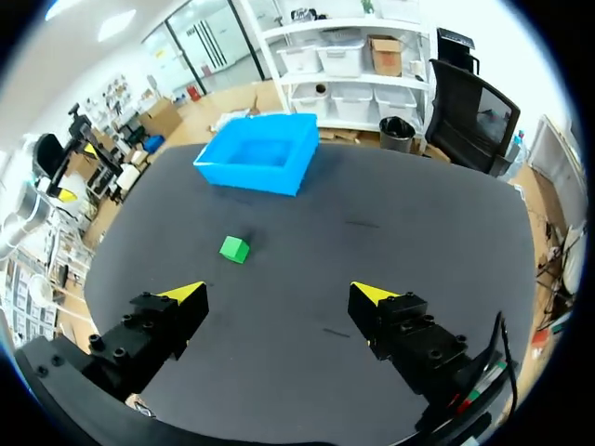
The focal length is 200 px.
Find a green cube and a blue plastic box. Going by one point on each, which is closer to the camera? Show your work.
Green cube: at (234, 250), depth: about 27.9 cm
Blue plastic box: at (258, 152), depth: about 43.6 cm
Comparison: 27.9 < 43.6
Answer: green cube
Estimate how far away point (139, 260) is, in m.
0.37
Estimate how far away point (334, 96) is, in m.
1.22
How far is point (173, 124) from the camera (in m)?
2.70
